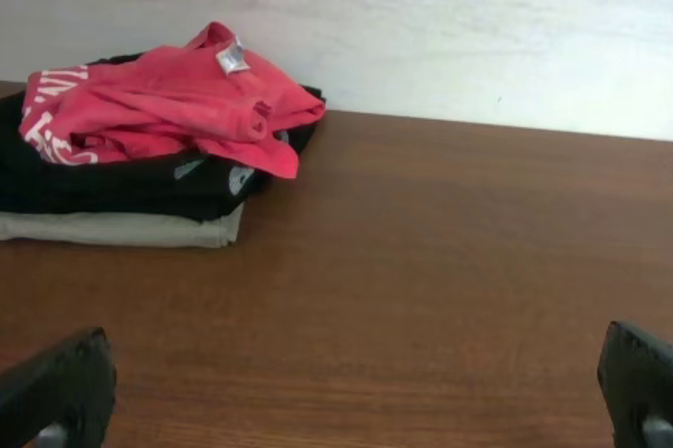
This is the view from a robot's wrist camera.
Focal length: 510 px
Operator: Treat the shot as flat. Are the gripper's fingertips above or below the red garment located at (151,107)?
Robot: Below.
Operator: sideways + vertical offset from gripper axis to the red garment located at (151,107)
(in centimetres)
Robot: Left 16.7 cm, then down 5.6 cm.
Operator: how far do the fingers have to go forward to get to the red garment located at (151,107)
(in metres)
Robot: About 0.311 m.
